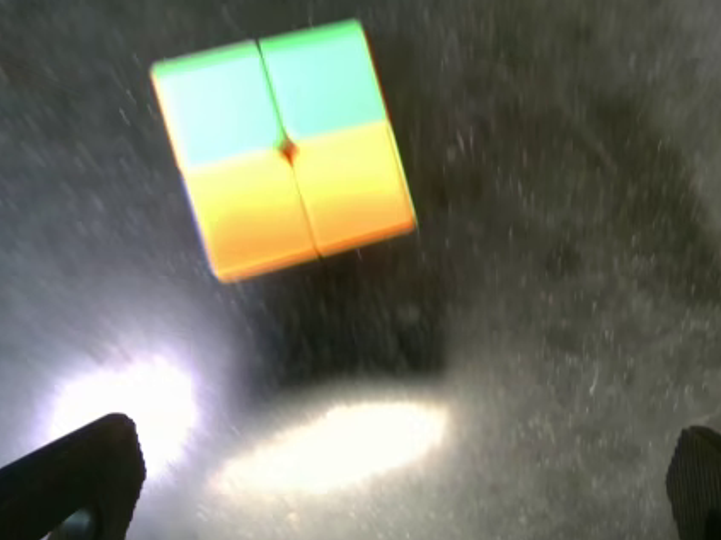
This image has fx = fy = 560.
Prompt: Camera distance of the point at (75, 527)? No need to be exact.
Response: 85 mm

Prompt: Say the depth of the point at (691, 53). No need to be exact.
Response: 190 mm

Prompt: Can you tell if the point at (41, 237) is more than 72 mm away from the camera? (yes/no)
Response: Yes

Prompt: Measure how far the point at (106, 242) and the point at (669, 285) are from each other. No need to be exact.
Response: 190 mm

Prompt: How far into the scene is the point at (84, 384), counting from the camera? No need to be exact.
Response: 179 mm

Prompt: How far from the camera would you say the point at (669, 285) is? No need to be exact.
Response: 191 mm

